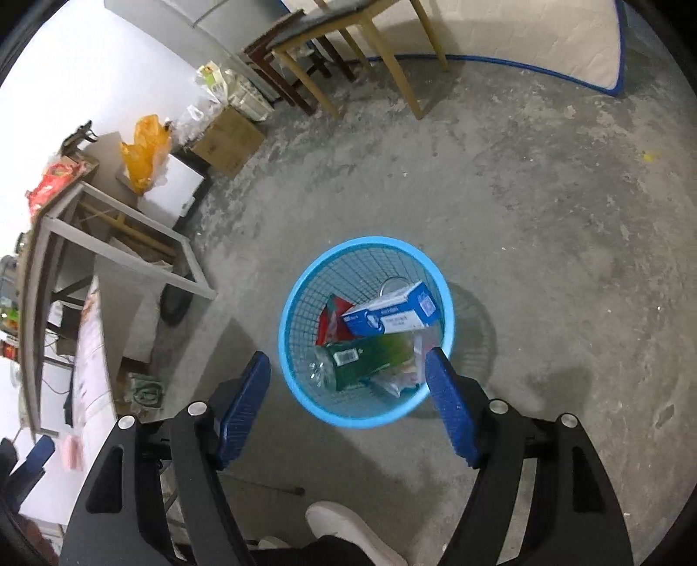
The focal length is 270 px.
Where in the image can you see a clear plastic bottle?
(320, 369)

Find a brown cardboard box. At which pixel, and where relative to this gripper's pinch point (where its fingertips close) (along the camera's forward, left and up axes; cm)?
[226, 140], offset (90.2, 55.8, 72.5)

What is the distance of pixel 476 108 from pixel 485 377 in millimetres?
717

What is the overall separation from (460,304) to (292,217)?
57.0 centimetres

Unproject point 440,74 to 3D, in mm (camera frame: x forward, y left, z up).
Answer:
(698, -346, 774)

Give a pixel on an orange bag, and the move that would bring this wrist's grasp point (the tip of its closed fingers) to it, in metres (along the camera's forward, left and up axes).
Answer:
(144, 150), offset (0.935, 1.151, 0.825)

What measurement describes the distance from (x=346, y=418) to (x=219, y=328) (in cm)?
69.3

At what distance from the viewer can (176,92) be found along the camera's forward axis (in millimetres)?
1215

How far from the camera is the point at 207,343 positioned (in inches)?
33.78

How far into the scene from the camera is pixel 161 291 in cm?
117.4

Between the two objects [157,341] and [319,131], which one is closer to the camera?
[319,131]

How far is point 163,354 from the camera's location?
104.2 centimetres

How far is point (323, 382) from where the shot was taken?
14.36 inches

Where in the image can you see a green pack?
(370,356)

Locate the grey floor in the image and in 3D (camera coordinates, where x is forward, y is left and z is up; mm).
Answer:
(544,218), at (419, -403, 140)

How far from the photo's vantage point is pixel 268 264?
795 millimetres

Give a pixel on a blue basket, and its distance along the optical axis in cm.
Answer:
[300, 379], 36.1 cm

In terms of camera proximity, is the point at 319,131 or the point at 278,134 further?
the point at 278,134

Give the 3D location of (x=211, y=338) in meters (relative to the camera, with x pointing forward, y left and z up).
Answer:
(0.849, 0.468, -0.178)

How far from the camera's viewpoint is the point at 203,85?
4.198ft

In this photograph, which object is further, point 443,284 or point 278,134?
point 278,134

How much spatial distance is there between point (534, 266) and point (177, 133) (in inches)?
65.30

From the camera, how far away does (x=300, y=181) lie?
852mm
